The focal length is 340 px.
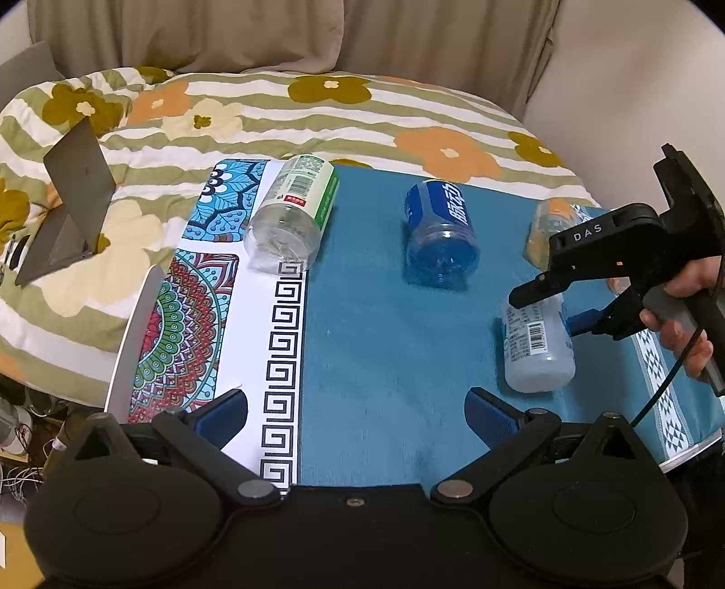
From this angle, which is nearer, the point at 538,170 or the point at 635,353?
the point at 635,353

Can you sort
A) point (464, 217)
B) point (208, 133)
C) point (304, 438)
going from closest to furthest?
point (304, 438) → point (464, 217) → point (208, 133)

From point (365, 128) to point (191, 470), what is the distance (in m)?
0.908

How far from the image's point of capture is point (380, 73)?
3.770 ft

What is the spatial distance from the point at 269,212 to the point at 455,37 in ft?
4.561

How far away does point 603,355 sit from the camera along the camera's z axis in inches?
11.68

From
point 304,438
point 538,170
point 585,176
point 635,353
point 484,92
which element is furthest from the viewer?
point 484,92

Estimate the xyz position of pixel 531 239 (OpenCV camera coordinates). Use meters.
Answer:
(0.194, -0.084, 0.332)

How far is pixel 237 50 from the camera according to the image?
96.0cm

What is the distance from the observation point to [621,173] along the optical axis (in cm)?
78.0

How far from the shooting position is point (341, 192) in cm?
36.4

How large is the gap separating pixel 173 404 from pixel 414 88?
1218 millimetres

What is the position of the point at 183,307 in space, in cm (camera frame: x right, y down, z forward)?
(-14.3, -0.6, 25.6)

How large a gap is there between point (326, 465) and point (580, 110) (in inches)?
54.74

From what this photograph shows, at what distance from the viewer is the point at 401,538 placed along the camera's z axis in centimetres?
4.8

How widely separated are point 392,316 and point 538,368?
12.8cm

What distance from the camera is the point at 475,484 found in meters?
0.062

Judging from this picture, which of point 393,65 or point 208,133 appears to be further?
point 393,65

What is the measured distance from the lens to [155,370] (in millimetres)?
218

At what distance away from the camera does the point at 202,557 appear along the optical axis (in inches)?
1.59

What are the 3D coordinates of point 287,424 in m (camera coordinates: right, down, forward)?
(-0.048, 0.076, 0.225)

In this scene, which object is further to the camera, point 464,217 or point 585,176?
point 585,176

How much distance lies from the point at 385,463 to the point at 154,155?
33.13 inches
